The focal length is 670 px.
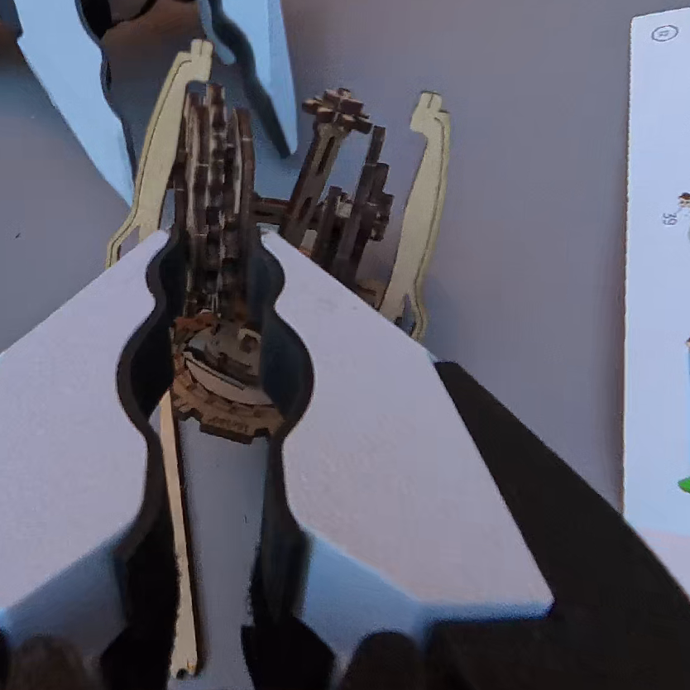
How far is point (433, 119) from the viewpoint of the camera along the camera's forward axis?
0.16 m

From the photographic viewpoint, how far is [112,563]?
0.07 m

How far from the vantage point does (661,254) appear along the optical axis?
0.575ft

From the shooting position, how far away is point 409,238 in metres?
0.16

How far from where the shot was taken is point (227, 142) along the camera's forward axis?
0.14 metres

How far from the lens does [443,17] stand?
0.24 metres

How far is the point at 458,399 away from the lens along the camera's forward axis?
0.09m
